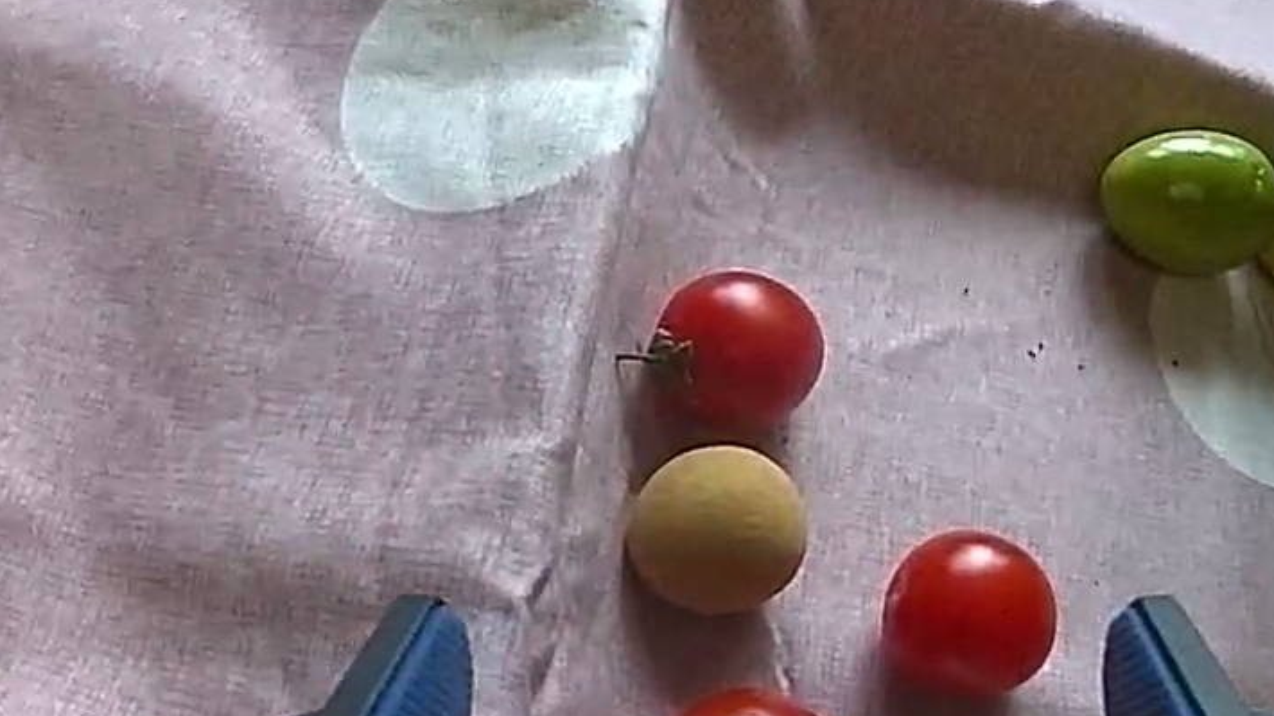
To pass between the green fruit near (x=1192, y=200) and the tan round fruit near (x=713, y=523) without going around either, which side of the tan round fruit near (x=713, y=523) should the fingers skim past, right or left? right
If a vertical crop line were drawn between the tan round fruit near (x=713, y=523) and the green fruit near (x=1192, y=200), which side, right or left, should you keep to retain the green fruit near (x=1192, y=200)? right
